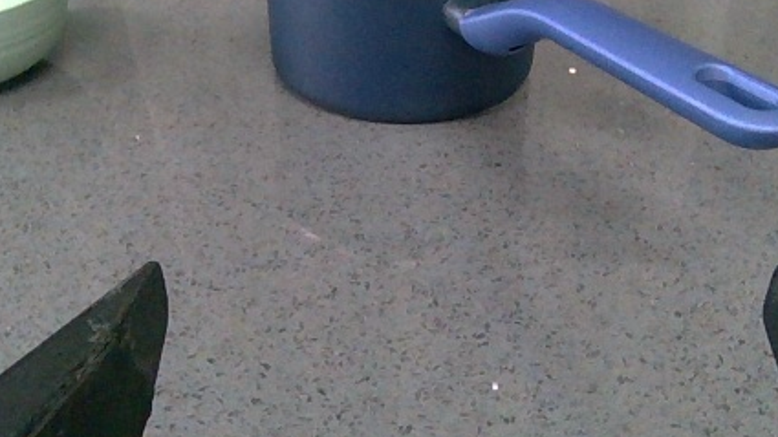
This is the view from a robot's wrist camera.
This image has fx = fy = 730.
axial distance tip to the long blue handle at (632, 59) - 15 cm
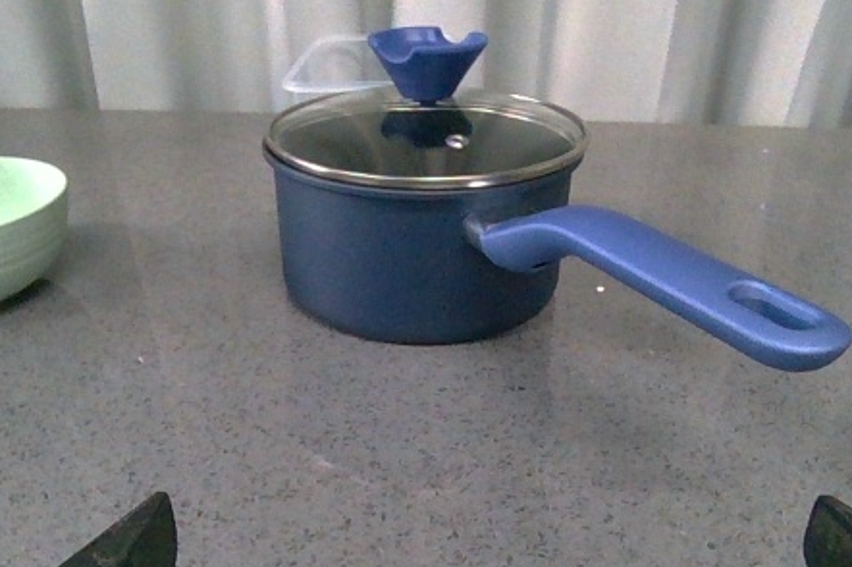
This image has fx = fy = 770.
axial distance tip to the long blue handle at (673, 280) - 15 cm
